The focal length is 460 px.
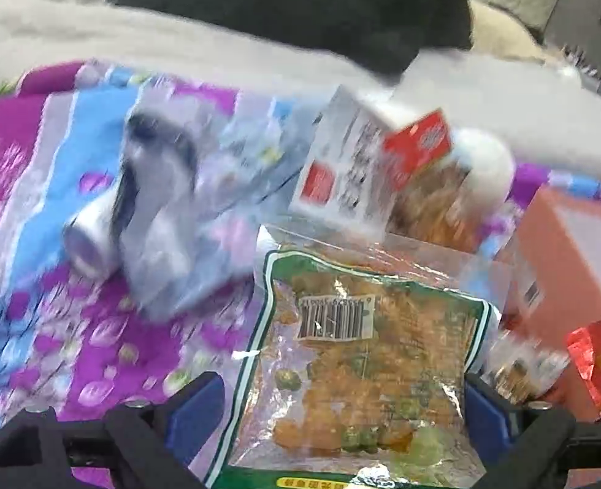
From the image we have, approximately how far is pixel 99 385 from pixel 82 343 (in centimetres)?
4.0

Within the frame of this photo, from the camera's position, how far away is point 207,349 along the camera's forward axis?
0.327 m

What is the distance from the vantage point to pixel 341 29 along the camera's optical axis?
2.305 feet

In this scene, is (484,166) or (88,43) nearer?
(484,166)

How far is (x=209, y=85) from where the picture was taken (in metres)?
0.532

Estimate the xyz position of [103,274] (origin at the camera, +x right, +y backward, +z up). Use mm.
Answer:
(-159, -348, -22)

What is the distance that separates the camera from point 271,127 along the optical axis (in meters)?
0.471

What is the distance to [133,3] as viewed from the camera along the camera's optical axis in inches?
27.44

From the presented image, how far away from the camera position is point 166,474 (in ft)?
0.228

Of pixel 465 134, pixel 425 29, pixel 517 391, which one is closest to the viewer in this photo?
pixel 517 391

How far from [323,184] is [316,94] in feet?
0.797

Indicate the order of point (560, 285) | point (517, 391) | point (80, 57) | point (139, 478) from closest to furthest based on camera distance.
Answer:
point (139, 478), point (517, 391), point (560, 285), point (80, 57)

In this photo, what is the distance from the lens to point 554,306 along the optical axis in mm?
351

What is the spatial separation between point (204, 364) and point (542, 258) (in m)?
0.305

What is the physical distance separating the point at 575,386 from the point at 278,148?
0.344 metres

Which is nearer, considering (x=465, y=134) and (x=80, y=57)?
(x=465, y=134)

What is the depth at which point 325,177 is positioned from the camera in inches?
15.32

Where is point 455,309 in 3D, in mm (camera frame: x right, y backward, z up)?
(57, -162, -24)

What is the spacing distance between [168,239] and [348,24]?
596 millimetres

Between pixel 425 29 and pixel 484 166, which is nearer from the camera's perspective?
pixel 484 166

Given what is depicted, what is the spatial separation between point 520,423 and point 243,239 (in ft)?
1.014

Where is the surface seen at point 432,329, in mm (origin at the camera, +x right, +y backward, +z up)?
(46, -155, -29)

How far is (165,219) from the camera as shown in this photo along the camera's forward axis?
26.5cm
